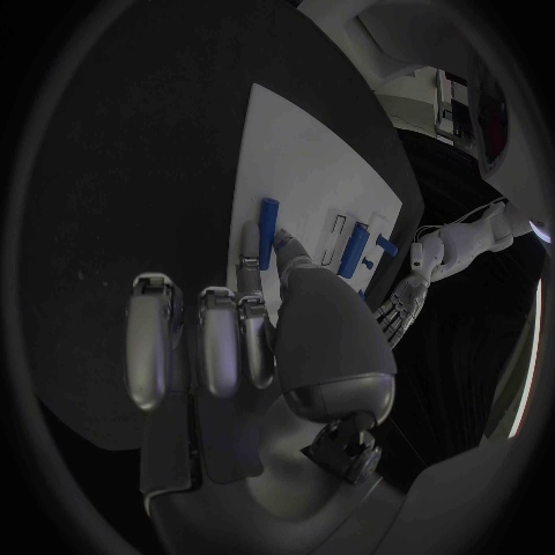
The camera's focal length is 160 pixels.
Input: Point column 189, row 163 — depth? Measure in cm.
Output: approx. 8.5cm
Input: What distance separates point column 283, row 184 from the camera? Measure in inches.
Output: approx. 5.1in
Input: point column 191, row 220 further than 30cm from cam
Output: no
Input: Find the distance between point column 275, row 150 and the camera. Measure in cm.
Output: approx. 11.2cm
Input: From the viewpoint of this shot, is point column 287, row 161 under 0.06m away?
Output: no
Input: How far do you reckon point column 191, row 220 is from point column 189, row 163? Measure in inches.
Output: approx. 1.3in
